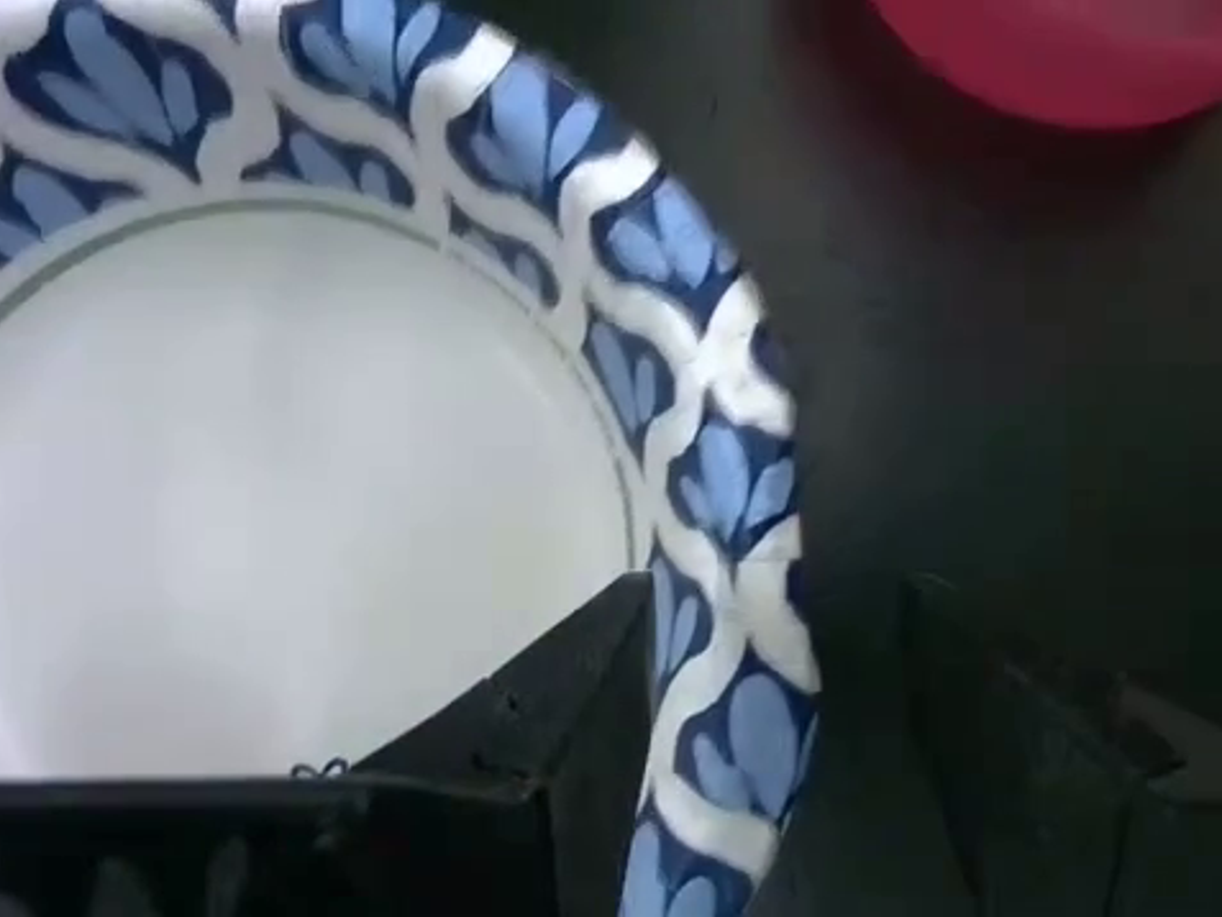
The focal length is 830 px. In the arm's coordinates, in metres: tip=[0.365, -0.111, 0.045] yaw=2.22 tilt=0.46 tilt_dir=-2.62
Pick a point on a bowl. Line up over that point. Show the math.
Bowl: pixel (329, 382)
Where the gripper would land: (780, 608)
Error right in the image ≈ -0.075 m
Error up in the image ≈ 0.037 m
Image right, in the arm's axes = (cos(yaw), sin(yaw)) = (cos(2.22), sin(2.22)) = (-0.605, 0.797)
Image up, in the arm's axes = (-sin(yaw), cos(yaw)) = (-0.797, -0.605)
Move = error right × image right + error up × image up = -0.075 × (-0.605, 0.797) + 0.037 × (-0.797, -0.605) = (0.016, -0.082) m
New position = tip + move = (0.365, -0.111) + (0.016, -0.082) = (0.381, -0.193) m
Distance to move = √(0.016² + (-0.082)²) = 0.084 m
Lined up before the move (within 0.02 m)? 0.084 ≥ 0.02, so no
